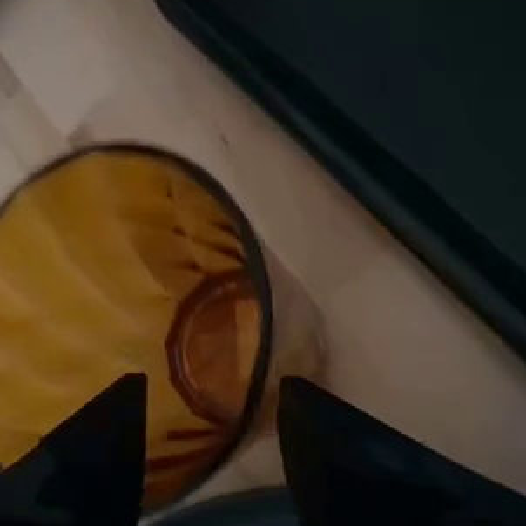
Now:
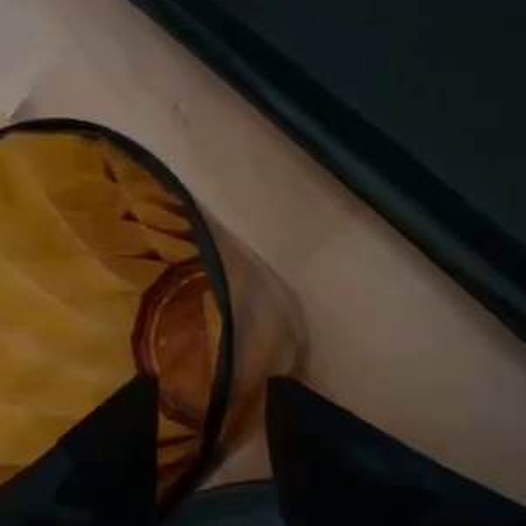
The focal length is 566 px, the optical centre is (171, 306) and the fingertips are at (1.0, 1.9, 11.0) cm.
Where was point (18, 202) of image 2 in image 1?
[88, 213]
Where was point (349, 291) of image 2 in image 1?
[374, 315]
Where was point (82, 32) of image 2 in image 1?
[140, 64]
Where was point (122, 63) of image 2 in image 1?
[177, 95]
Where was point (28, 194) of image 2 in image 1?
[98, 206]
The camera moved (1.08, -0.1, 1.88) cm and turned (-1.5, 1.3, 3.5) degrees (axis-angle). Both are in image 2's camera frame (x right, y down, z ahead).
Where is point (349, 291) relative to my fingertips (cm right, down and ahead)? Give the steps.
In image 1: (374, 315)
Lens distortion: small, but the point shifts too little to triangulate reliably
Depth by eye ≈ 18.9 cm
Right of the camera = (x - centre x) · depth / focal length = (349 - 171) · 18.9 / 566 = 5.9 cm
Down from the camera = (y - centre y) · depth / focal length = (291 - 306) · 18.9 / 566 = -0.5 cm
Offset = (right, down, depth) - fingertips = (5.9, -0.5, 18.9) - (1.0, 1.9, 11.0) = (4.9, -2.4, 7.9) cm
Would the fingertips close on that exact spot? no
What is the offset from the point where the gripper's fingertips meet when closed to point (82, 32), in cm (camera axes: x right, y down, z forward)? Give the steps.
In image 1: (140, 64)
Lens distortion: small
Corrected for the turn = (140, 64) rotated by (1.5, -1.3, -3.5) degrees = (111, 49)
Parallax in x = 111 - 82 = 29 px
Pixels from centre = 111 - 171 = -60 px
Depth = (focal length · move right - pixels from centre · move ahead) / parallax = (566 · 1.08 - (-60) · 1.88) / 29 = (611.28 - (-112.8)) / 29 = 724.08 / 29 = 25.0 cm
Right of the camera = (x - centre x) · depth / focal length = (82 - 171) · 25.0 / 566 = -3.9 cm
Down from the camera = (y - centre y) · depth / focal length = (32 - 306) · 25.0 / 566 = -12.1 cm
Offset = (right, down, depth) - fingertips = (-3.9, -12.1, 25.0) - (1.0, 1.9, 11.0) = (-4.9, -14.0, 14.0) cm
Would the fingertips close on that exact spot? no
